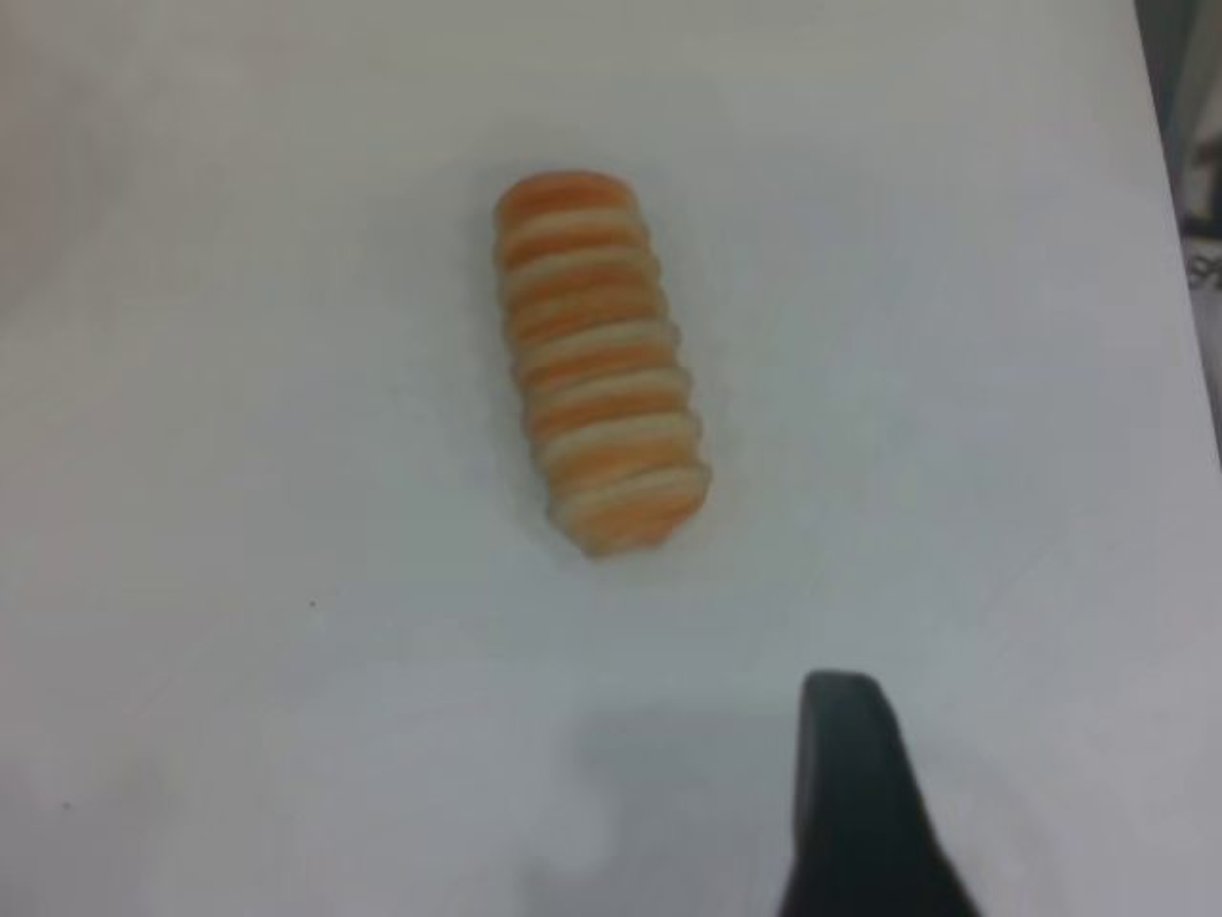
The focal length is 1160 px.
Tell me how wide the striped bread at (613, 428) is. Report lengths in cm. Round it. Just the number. 6
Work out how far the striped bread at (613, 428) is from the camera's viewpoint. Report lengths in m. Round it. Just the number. 0.41
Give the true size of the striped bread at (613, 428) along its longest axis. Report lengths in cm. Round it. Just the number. 15
